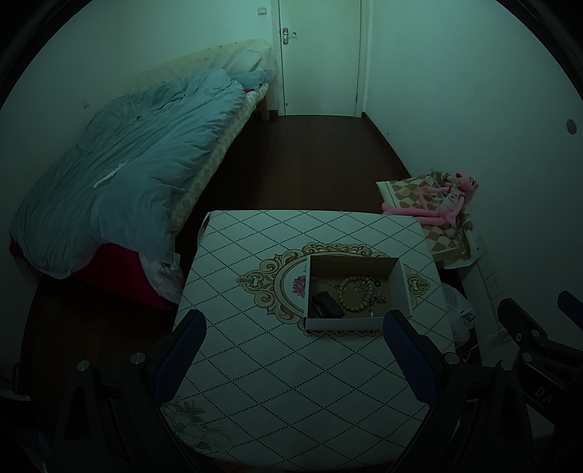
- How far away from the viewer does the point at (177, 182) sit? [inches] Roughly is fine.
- 23 in.
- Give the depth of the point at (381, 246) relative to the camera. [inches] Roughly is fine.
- 20 in.
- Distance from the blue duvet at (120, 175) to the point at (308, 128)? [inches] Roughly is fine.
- 75 in.
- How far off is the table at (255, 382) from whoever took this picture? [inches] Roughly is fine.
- 13 in.
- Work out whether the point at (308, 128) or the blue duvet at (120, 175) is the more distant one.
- The point at (308, 128).
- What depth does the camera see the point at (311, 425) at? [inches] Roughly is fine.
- 11 in.
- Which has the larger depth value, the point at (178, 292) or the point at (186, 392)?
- The point at (178, 292).
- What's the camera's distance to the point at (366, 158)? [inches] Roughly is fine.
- 63 in.
